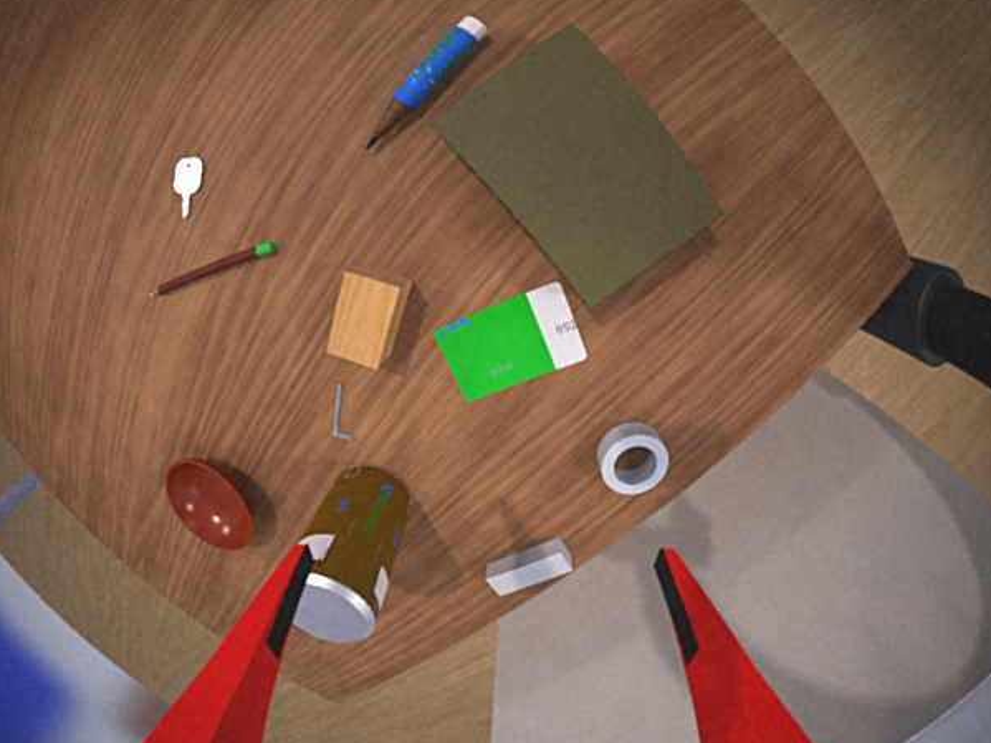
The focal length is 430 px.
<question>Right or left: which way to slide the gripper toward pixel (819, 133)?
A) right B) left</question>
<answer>A)</answer>
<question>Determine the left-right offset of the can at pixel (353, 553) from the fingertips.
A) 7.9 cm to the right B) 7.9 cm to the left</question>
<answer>B)</answer>
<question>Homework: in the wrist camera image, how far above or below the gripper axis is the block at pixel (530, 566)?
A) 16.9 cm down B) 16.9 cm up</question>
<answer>A)</answer>
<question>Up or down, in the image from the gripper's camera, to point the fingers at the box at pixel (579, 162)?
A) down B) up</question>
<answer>B)</answer>
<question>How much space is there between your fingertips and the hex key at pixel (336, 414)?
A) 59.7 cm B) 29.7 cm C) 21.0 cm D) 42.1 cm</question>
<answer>C)</answer>
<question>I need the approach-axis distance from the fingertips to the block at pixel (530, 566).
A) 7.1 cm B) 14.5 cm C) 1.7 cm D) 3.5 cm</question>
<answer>B)</answer>
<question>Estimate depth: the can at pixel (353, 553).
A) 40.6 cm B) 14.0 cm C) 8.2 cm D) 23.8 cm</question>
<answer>D)</answer>
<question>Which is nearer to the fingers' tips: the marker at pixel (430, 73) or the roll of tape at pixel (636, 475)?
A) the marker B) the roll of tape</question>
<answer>B)</answer>
